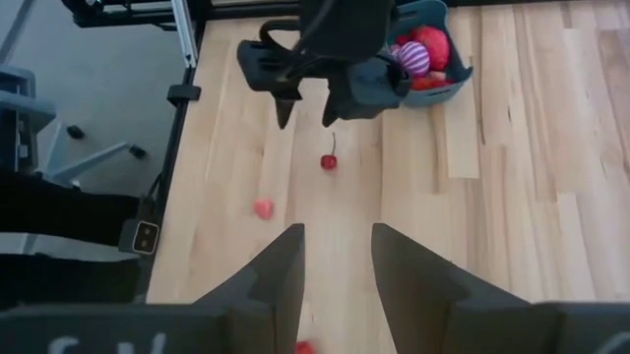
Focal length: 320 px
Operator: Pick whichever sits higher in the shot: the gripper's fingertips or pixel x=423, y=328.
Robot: the gripper's fingertips
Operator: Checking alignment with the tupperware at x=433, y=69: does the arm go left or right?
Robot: right
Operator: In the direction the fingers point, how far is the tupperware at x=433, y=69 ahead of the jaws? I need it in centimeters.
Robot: 41.2 centimeters
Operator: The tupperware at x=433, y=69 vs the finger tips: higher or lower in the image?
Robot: higher
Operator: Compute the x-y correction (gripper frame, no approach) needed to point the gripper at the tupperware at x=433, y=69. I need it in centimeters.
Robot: 17.2 centimeters to the right / 4.4 centimeters up
